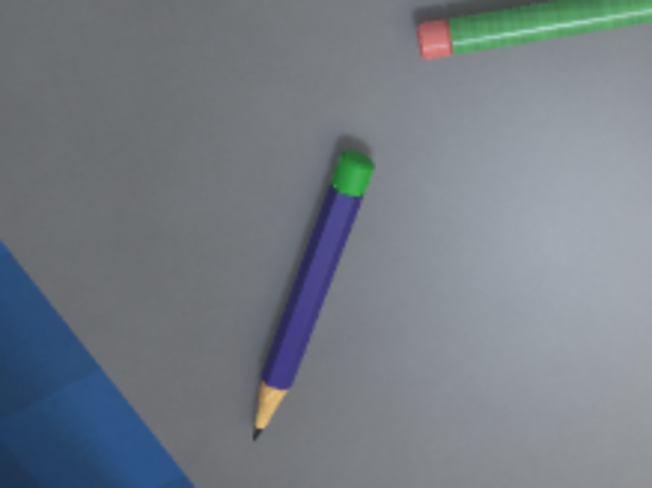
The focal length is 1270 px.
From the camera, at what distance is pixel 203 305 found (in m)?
0.395

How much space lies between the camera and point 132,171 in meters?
0.378

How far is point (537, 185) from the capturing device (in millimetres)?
370

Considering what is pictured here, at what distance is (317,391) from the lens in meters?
0.406

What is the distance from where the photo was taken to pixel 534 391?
0.399 m

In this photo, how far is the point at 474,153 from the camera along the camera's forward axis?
36.7cm

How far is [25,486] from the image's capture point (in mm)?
432

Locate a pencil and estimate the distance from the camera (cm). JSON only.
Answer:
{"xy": [314, 281], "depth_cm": 37.8}

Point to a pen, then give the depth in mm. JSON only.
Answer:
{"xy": [573, 16], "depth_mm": 339}
